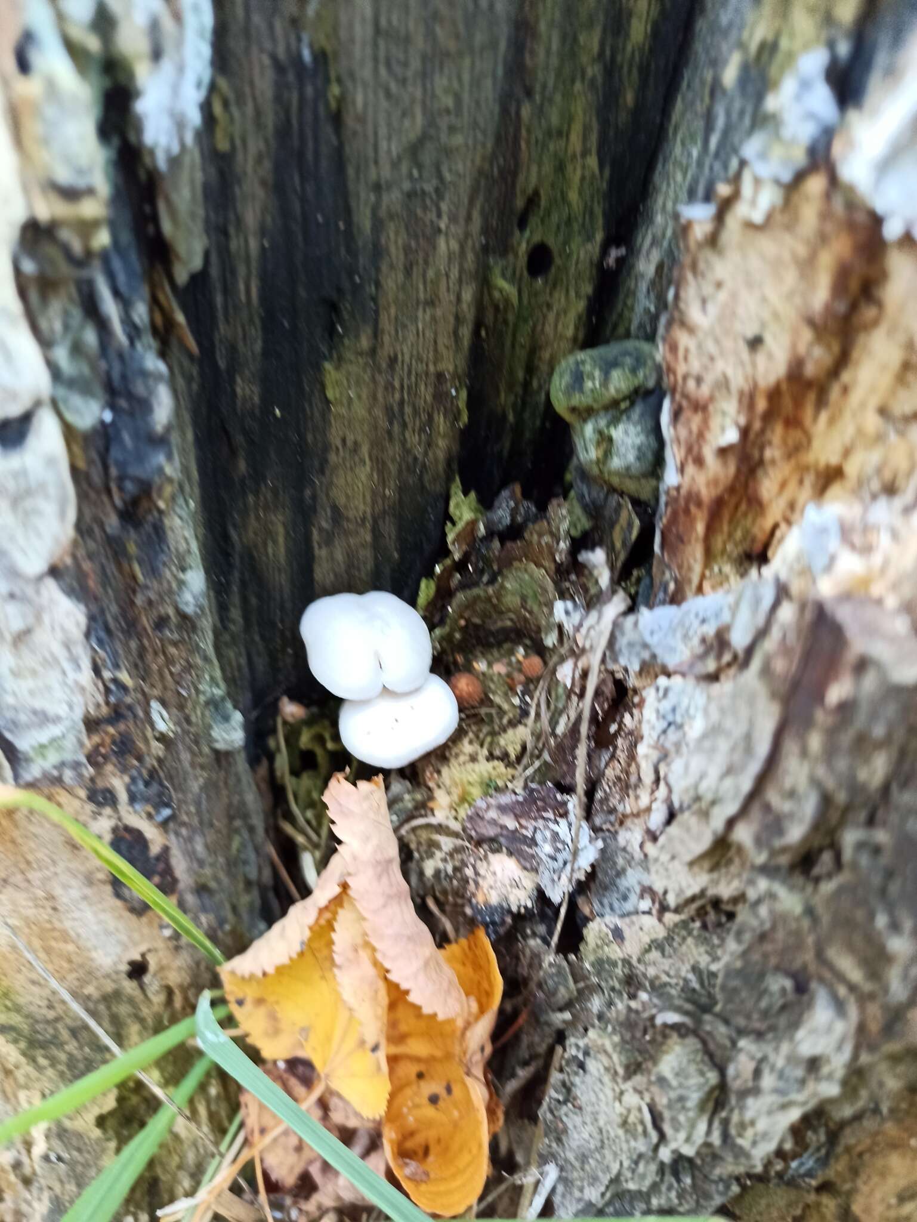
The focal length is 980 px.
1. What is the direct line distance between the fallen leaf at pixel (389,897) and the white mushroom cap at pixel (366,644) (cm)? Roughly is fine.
approximately 4 centimeters
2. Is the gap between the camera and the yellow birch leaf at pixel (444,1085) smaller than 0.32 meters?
yes
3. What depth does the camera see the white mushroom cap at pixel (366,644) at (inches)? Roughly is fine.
approximately 6 inches
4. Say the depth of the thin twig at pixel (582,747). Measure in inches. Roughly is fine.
approximately 5 inches
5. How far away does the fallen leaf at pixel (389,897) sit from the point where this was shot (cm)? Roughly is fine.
approximately 13 centimeters
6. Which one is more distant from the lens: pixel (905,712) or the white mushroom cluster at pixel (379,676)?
the white mushroom cluster at pixel (379,676)
